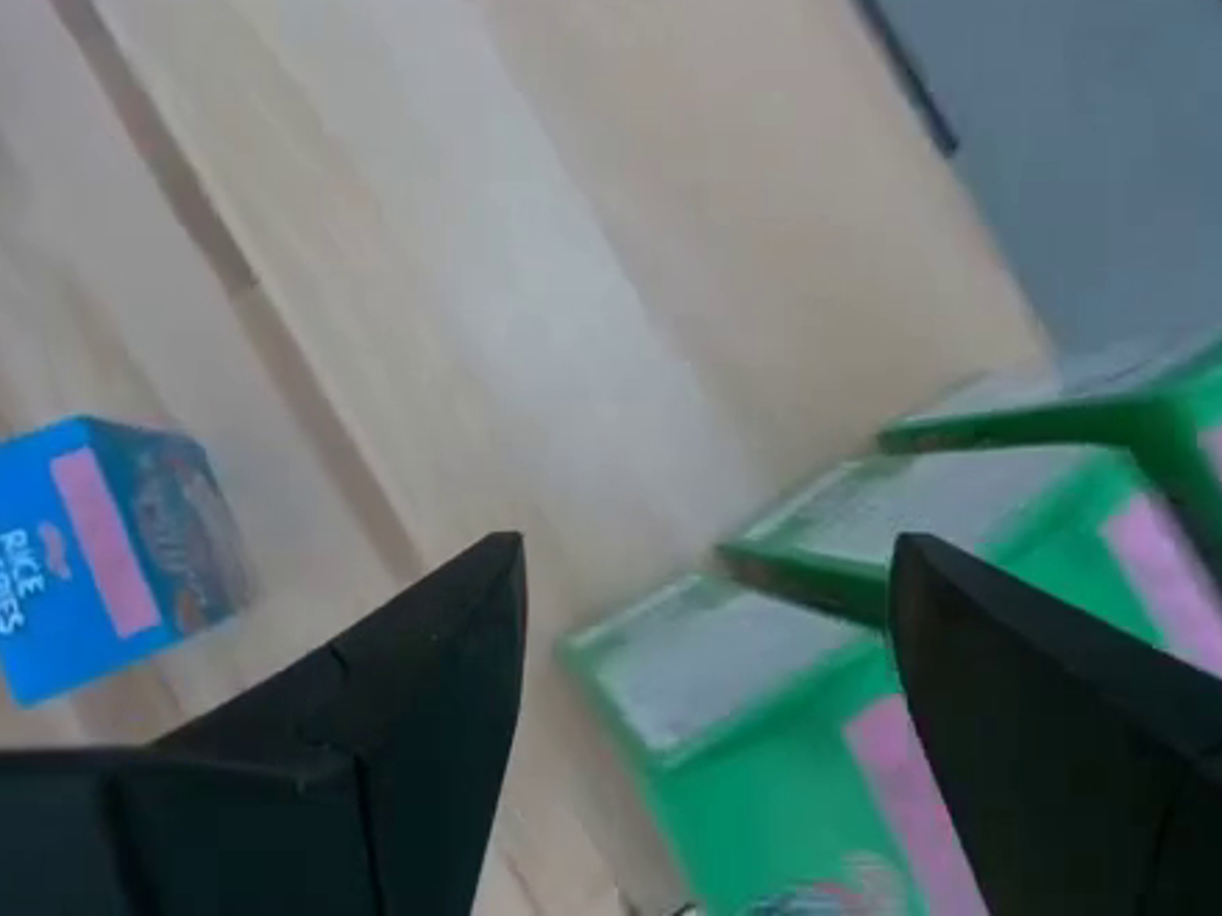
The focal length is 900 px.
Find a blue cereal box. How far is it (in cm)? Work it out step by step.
Position in the image: (90, 524)
Edges: (51, 426), (140, 657)
Size in pixels = √((140 - 51)² + (657 - 426)²) = 248 px
Actual size ≈ 7.0 cm
Distance from the camera = focal length · actual size / size in pixels = 900 · 7.0 / 248 = 25.4 cm
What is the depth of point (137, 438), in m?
0.29
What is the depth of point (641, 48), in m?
0.26
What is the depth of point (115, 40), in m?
0.24
